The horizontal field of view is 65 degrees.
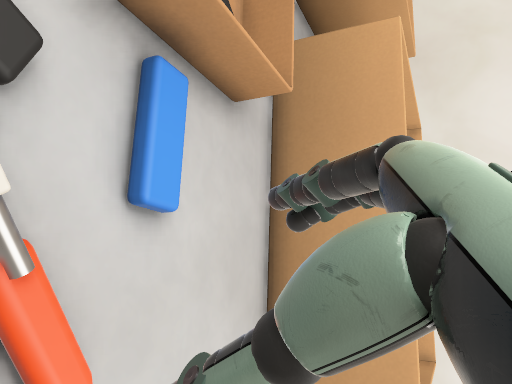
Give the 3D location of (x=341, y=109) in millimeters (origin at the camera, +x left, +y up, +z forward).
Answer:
(-138, 133, 649)

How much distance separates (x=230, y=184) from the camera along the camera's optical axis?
0.553 m

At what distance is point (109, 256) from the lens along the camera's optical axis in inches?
13.69

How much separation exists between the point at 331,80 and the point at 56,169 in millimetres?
486

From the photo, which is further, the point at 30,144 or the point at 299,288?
the point at 30,144

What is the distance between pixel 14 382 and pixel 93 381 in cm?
7.0

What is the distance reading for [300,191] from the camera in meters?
0.159

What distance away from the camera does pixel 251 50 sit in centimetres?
44.5

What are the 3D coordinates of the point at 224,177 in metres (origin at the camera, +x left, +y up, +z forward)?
(0.042, 0.019, 0.539)

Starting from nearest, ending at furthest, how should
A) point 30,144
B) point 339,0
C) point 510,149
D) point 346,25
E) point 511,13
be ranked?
point 30,144 < point 339,0 < point 346,25 < point 510,149 < point 511,13

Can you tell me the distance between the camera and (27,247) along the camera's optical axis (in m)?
0.253

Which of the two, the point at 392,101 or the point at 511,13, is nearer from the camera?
the point at 392,101

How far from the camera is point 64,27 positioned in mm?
321

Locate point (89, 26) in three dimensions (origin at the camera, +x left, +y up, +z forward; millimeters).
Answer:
(143, 142, 345)

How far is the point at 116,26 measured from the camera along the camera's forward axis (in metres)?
0.374

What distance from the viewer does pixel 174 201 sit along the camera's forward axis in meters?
0.394

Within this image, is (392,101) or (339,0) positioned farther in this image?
(339,0)

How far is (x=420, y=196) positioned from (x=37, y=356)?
26.3 cm

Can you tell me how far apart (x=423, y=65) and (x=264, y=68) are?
1.460 m

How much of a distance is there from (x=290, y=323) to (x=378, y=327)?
19 mm

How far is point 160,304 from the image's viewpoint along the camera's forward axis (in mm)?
404

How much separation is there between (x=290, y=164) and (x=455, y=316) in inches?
23.95

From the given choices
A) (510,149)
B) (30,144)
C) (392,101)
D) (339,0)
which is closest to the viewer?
(30,144)
